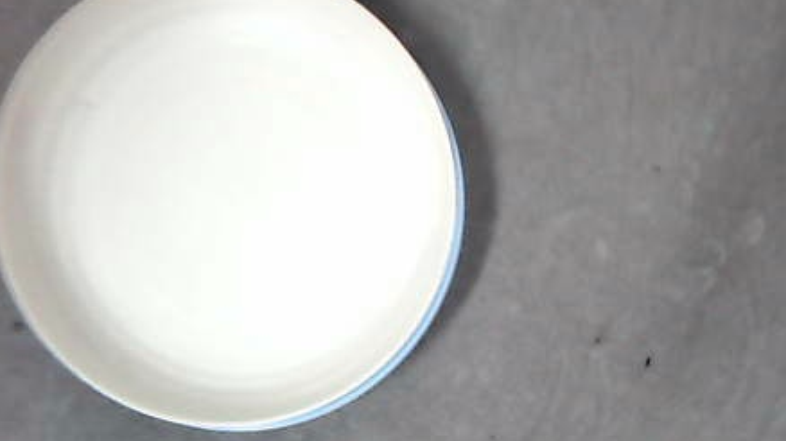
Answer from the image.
Width-wise, the white plate @ (218,187) comes in at 215 mm.
